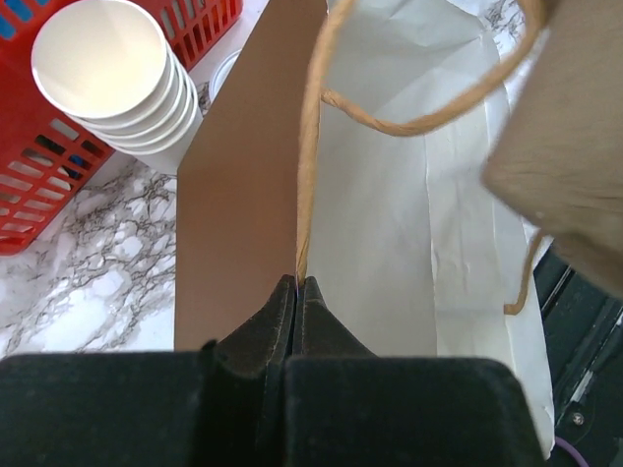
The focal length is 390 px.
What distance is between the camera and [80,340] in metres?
0.395

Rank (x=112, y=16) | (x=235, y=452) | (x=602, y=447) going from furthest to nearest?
(x=602, y=447)
(x=112, y=16)
(x=235, y=452)

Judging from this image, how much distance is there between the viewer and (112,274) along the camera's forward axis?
40.8 centimetres

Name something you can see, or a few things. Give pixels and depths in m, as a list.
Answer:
- paper bag (244, 194): 0.200 m

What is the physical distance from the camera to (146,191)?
0.426m

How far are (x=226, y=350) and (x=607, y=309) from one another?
18.42 inches

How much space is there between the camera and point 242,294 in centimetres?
19.7

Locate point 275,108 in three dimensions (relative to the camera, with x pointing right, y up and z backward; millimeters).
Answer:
(-17, 57, -176)

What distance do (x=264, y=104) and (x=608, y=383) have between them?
1.443 ft

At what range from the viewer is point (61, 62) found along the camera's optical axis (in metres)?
0.271

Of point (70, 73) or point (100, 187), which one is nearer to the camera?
point (70, 73)

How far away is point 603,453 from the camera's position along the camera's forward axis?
1.222ft

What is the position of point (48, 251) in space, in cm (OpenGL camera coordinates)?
(-28.2, -1.9, -41.3)

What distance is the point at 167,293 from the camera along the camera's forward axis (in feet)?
1.326

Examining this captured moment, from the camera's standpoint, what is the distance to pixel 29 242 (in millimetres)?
408

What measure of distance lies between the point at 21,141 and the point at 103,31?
11.4 cm

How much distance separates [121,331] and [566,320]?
0.467 meters

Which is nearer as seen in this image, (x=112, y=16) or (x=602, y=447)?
(x=112, y=16)
